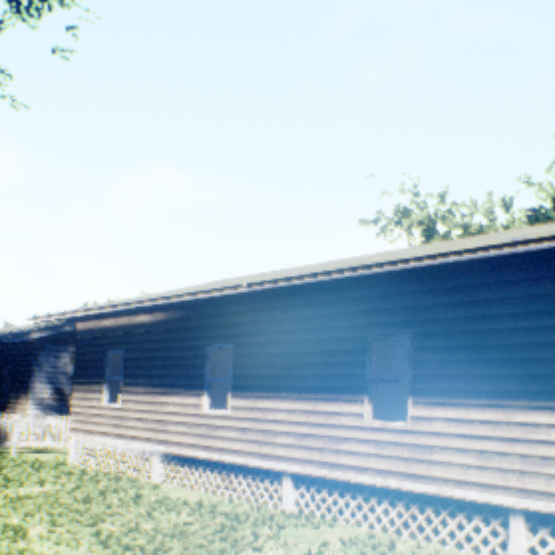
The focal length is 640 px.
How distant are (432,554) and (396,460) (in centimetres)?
176

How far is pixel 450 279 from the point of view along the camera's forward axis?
10222 millimetres

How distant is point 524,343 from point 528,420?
1139 millimetres

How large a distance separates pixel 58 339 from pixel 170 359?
14076 mm

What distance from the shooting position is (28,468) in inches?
701

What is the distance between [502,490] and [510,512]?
13.1 inches

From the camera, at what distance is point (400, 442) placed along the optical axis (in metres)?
10.3

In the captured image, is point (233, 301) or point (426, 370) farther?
point (233, 301)

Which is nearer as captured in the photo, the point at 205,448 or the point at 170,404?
the point at 205,448

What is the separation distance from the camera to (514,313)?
30.3ft

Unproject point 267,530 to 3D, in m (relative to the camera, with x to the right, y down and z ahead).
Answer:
(-0.16, 4.33, 10.38)

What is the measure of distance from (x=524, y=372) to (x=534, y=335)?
22.3 inches

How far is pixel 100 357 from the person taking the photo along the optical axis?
753 inches

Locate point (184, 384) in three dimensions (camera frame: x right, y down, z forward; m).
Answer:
(-2.22, 2.71, 15.57)

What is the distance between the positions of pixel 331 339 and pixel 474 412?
11.3 ft

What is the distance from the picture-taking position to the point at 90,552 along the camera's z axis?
8609 millimetres

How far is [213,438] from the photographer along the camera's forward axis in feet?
46.9

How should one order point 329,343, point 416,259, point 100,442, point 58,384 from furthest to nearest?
point 58,384 → point 100,442 → point 329,343 → point 416,259

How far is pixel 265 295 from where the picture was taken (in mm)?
13305

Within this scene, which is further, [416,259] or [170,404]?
[170,404]

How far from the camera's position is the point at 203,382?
589 inches

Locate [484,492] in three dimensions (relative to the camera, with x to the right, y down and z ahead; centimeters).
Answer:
(312, 325, 895)

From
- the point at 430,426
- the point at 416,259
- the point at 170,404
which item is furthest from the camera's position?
the point at 170,404
